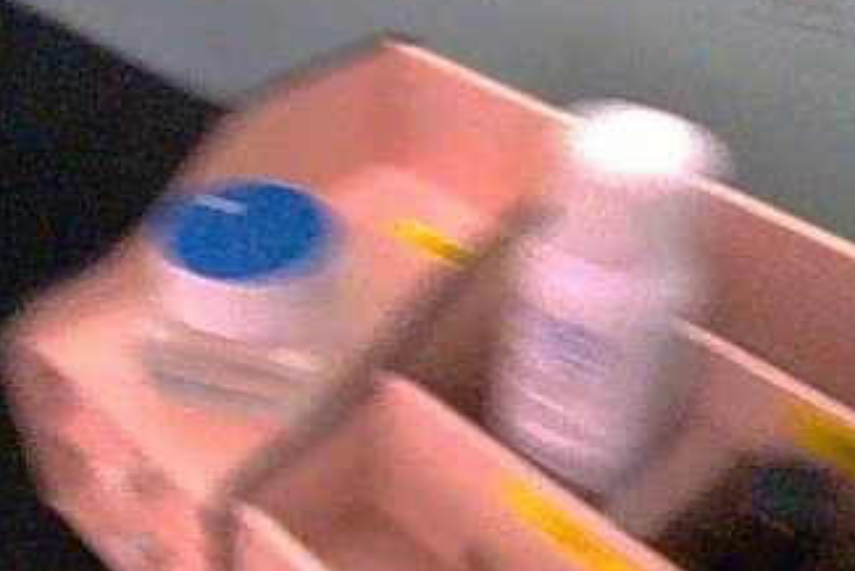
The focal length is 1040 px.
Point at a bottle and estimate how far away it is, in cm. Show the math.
Location: (585, 382)
Opposite edges: (557, 475), (653, 109)
Size in the image = √((653 − 557)² + (475 − 109)²) = 378 px
Physical size ≈ 10.1 cm
Distance from the camera = focal length × physical size ÷ size in the image = 1040 × 10.1 ÷ 378 = 27.8 cm
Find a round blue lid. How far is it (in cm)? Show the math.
Location: (240, 230)
Opposite edges: (156, 230), (332, 230)
Size in the image = 332 − 156 = 176 px
Physical size ≈ 5.2 cm
Distance from the camera = focal length × physical size ÷ size in the image = 1040 × 5.2 ÷ 176 = 30.7 cm
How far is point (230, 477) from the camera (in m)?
0.306
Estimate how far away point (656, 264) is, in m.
0.245
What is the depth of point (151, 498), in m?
0.348
